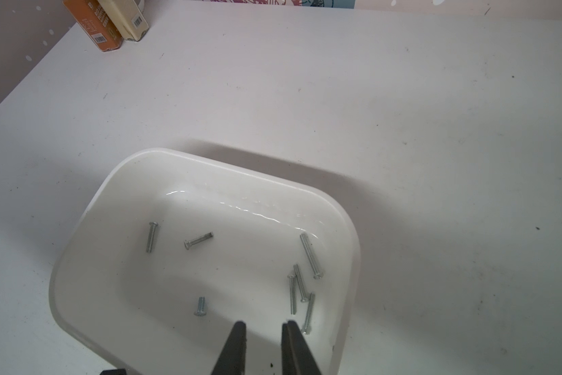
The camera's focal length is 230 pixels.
Operator: The small silver-grey metal screw at column 203, row 238 — left of the gripper or not? Reply YES or NO.
Robot: YES
Operator: Distance between end-effector fingertips and the thin screw at column 296, row 266? Roughly is fine.
Robot: 0.14 m
Operator: How far ahead of the fingertips is the small silver-grey metal screw at column 203, row 238, measured along the gripper's pointing direction? Roughly is fine.
Robot: 0.15 m
